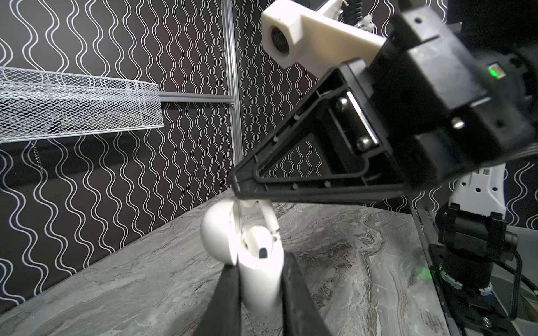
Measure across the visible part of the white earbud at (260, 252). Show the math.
Physical size ≈ 2.7 cm
Edge pixels: (219, 260), (283, 249)
Apparent size = √((283 − 219)² + (260 − 249)²) = 65 px
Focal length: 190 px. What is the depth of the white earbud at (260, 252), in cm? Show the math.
Depth = focal length × physical size ÷ apparent size = 190 × 2.7 ÷ 65 = 7.9 cm
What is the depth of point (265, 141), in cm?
10.2
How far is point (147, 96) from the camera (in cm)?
46.9
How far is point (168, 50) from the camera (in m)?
0.654
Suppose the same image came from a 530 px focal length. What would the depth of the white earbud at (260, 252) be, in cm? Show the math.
Depth = focal length × physical size ÷ apparent size = 530 × 2.7 ÷ 65 = 22.0 cm
